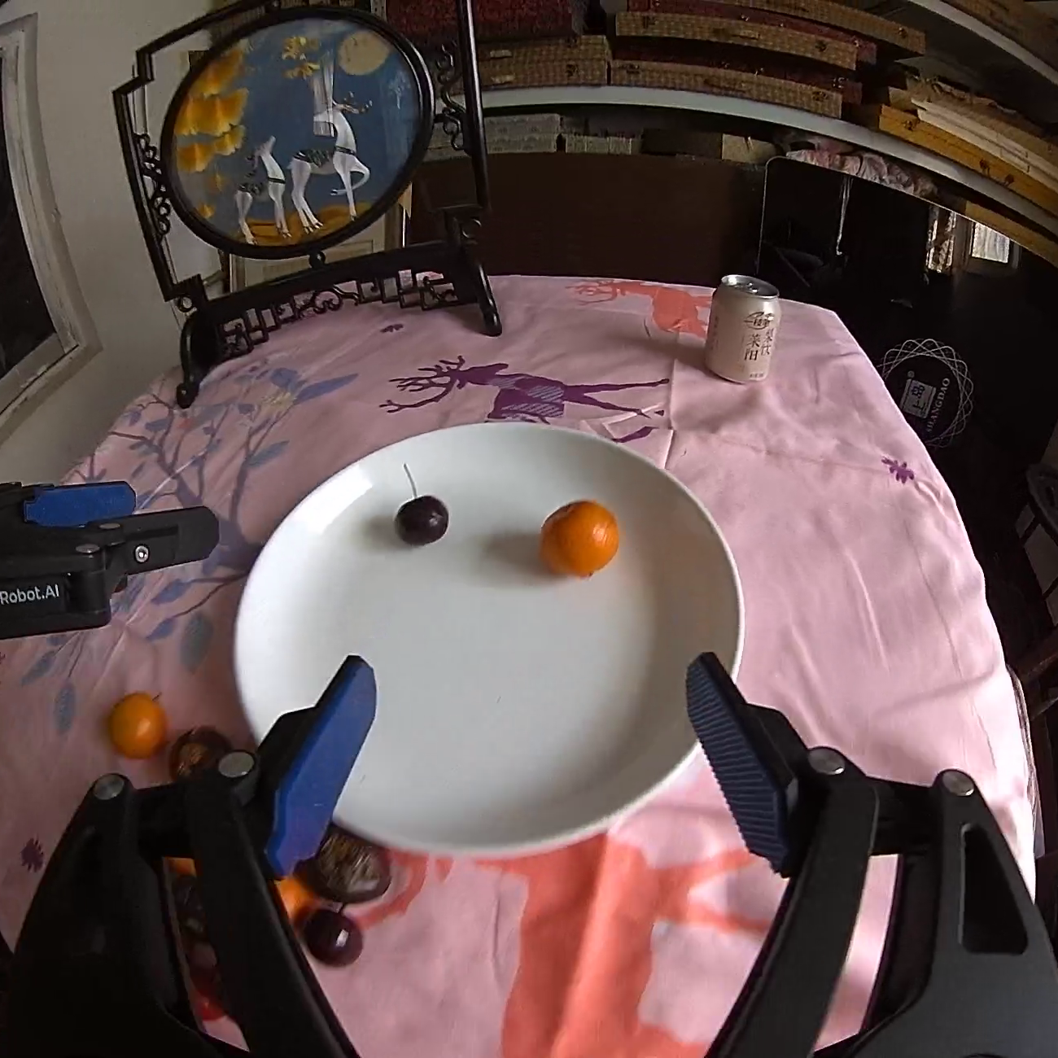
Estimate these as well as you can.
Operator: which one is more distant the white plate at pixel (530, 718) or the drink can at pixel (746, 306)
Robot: the drink can
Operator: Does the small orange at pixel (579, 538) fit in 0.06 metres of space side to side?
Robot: yes
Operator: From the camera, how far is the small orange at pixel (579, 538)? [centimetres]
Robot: approx. 24.5 centimetres
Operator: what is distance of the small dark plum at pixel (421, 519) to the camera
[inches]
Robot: approx. 10.9 inches
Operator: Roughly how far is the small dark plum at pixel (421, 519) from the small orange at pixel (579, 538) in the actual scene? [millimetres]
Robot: approx. 92 millimetres
